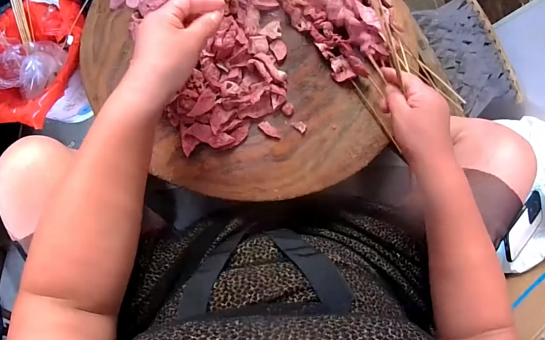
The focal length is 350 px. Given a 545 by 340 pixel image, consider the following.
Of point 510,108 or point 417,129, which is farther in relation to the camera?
point 510,108

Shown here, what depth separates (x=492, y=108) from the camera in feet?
2.074

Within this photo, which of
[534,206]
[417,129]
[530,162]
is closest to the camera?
[417,129]

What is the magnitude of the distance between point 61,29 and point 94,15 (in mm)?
171

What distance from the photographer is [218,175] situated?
1.381ft

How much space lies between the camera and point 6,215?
10.33 inches

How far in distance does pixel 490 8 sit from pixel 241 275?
0.892 meters

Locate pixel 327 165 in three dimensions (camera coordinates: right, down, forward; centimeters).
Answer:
(6.9, -0.6, 43.0)

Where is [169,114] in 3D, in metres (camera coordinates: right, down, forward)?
(-0.125, -0.070, 0.407)

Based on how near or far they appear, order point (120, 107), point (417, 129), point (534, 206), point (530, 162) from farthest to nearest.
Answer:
point (534, 206) > point (530, 162) > point (417, 129) > point (120, 107)

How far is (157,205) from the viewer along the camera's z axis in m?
0.767

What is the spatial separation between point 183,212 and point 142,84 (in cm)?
52.4

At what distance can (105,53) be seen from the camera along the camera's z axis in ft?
1.340

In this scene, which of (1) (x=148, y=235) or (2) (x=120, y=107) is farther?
(1) (x=148, y=235)

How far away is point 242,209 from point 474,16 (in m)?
0.624

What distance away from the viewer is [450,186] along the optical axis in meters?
0.307

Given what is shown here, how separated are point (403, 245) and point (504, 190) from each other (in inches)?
6.13

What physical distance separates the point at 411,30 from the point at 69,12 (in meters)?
0.568

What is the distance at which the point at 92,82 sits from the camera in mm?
408

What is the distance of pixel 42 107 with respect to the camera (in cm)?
49.2

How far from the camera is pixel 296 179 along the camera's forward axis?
0.426 metres

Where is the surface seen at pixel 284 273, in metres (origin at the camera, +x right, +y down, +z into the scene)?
(0.012, 0.097, 0.316)
